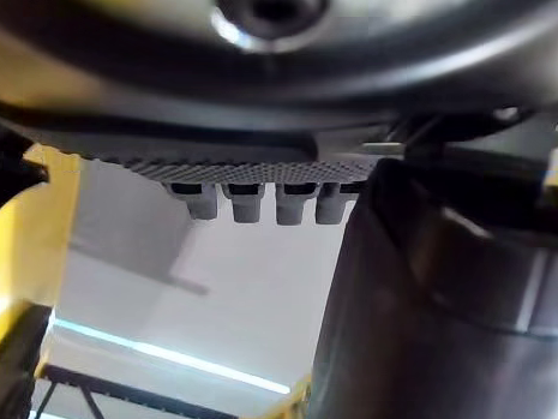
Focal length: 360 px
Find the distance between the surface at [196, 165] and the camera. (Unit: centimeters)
7.6
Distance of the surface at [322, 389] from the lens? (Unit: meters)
0.066
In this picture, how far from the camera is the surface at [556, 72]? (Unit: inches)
1.9
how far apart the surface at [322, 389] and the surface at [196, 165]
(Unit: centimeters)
5.2
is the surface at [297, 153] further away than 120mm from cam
no
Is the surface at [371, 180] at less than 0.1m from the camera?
yes
